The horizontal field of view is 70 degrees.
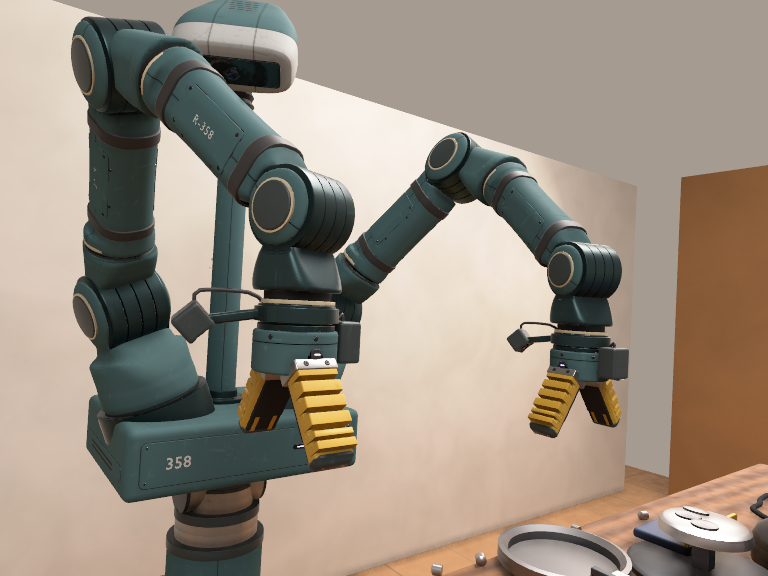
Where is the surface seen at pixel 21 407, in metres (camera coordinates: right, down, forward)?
(-1.005, 0.331, 1.530)

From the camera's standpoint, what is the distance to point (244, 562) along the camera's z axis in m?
0.92

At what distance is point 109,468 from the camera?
0.80 m

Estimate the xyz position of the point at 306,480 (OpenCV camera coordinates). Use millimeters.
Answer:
(-291, 724, 2075)

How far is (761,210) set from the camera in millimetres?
2854

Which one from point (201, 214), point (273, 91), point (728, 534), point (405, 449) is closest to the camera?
point (728, 534)

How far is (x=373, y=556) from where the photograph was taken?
2269 millimetres

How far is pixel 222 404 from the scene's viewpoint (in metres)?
0.95

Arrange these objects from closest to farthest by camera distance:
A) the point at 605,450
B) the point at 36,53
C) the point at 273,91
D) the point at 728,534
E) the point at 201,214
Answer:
1. the point at 728,534
2. the point at 273,91
3. the point at 36,53
4. the point at 201,214
5. the point at 605,450

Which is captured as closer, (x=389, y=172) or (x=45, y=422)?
(x=45, y=422)

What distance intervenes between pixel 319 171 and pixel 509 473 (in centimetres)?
176.7

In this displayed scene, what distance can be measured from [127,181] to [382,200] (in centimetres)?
163.6

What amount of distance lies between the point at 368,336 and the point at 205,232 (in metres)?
0.77

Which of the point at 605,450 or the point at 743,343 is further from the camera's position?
the point at 605,450

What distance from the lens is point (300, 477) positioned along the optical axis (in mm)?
2060

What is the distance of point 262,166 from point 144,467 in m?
0.51

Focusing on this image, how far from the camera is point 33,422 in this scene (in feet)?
5.08

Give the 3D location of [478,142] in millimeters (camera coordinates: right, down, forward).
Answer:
(446, -687, 2605)

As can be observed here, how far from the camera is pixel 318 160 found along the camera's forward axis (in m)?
2.09

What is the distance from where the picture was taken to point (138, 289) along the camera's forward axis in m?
0.81

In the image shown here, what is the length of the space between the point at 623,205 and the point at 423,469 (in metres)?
2.07

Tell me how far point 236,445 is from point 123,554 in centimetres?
119.3

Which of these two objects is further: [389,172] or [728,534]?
[389,172]
